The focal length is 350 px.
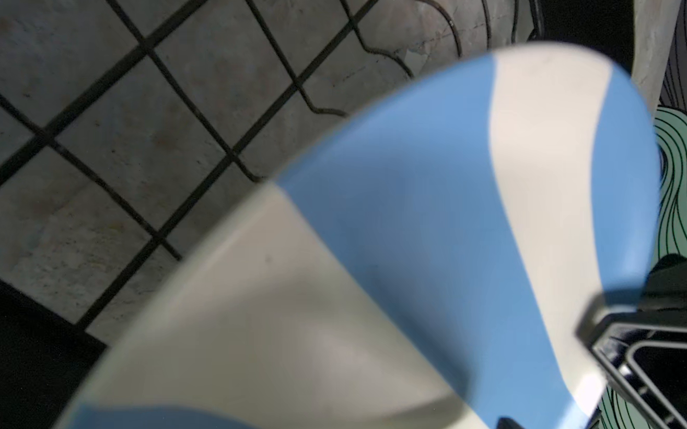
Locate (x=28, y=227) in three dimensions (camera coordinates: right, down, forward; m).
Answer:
(-0.092, 0.004, 0.097)

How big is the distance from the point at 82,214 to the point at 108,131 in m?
0.026

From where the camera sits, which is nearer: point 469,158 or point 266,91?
point 469,158

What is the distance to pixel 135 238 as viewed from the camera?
0.115 m

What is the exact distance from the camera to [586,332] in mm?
134

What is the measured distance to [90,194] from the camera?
10.5 centimetres

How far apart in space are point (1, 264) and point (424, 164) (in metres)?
0.119

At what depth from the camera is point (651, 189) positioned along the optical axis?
0.404ft

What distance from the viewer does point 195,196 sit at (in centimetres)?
12.3

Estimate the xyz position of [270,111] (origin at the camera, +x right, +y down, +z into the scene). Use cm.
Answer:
(-2.8, -3.6, 13.4)

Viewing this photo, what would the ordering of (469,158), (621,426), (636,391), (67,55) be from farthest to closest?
(621,426) → (636,391) → (67,55) → (469,158)

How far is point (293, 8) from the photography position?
13.2 cm

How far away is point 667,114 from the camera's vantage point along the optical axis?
0.595 metres

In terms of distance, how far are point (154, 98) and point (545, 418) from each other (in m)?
0.173

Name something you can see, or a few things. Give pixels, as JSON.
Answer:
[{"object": "plate", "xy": [371, 290]}]

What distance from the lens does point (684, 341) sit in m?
0.129

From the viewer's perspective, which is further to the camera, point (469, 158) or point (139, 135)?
point (139, 135)
